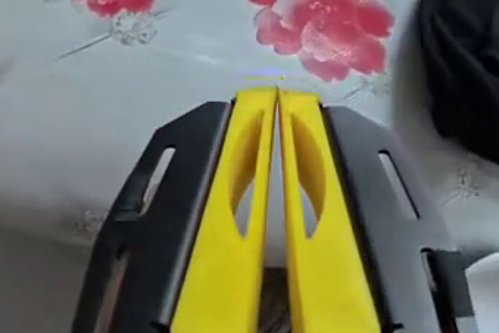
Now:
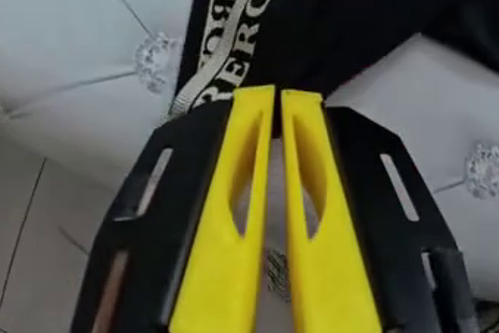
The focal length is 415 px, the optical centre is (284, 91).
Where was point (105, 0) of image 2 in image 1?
out of view
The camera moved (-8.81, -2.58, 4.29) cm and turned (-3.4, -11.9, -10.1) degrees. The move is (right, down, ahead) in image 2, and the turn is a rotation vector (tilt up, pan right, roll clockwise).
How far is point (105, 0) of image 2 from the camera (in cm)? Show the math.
Match in image 1: out of view, so can't triangulate
Depth ≈ 21.1 cm
